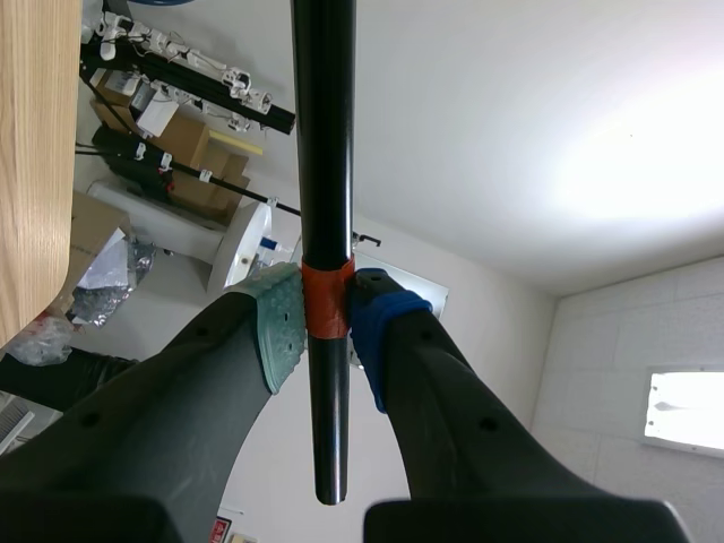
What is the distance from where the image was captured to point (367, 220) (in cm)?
259.0

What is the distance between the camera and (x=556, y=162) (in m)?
1.658

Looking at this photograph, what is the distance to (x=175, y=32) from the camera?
1558mm

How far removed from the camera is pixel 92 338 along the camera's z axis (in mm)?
2147

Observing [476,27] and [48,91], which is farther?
[476,27]

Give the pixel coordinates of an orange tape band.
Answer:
(329, 303)

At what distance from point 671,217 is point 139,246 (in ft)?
7.585

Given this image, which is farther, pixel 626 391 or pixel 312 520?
pixel 312 520

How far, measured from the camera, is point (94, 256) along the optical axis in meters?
1.696

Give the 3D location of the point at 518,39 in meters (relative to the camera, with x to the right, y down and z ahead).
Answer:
(0.427, -0.656, 1.248)

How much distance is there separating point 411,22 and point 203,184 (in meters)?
1.366

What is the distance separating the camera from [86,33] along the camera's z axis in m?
1.427

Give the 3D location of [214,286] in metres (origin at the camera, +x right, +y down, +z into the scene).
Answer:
(-0.726, 0.083, 2.078)

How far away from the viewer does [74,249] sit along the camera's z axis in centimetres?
167.5

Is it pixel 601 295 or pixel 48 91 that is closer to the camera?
pixel 48 91

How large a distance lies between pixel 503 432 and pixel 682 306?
2303 millimetres

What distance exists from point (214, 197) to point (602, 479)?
226.7cm

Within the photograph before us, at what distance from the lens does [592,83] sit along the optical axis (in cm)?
130.4
